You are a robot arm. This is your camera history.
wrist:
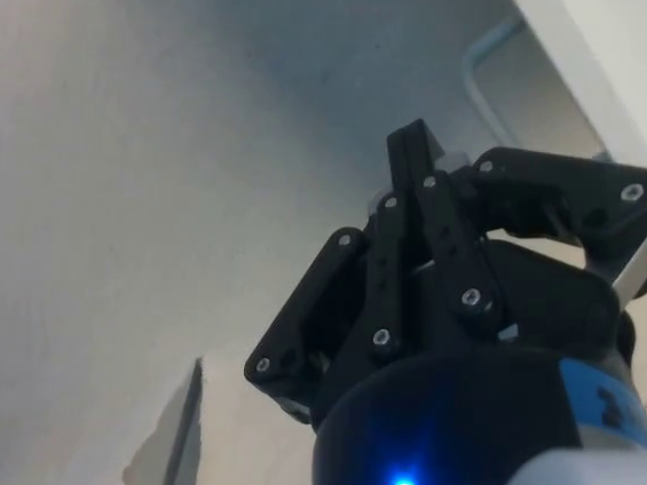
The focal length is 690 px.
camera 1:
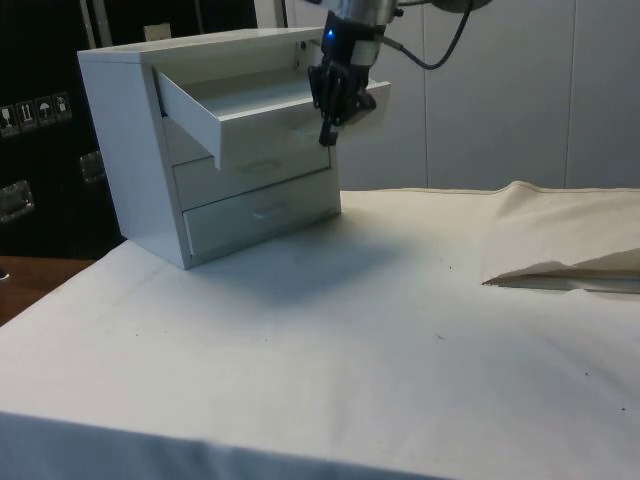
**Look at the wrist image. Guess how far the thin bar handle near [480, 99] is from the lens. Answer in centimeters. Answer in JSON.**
{"result_cm": 47.7}

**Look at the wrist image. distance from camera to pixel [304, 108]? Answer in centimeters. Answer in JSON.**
{"result_cm": 45.3}

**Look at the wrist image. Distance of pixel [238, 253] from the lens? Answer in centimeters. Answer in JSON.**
{"result_cm": 47.9}

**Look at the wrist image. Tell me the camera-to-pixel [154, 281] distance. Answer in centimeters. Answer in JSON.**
{"result_cm": 47.4}

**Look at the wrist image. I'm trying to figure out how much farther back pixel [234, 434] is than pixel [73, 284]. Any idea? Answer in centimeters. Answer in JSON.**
{"result_cm": 6.9}

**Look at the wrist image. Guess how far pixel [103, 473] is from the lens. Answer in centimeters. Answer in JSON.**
{"result_cm": 51.8}

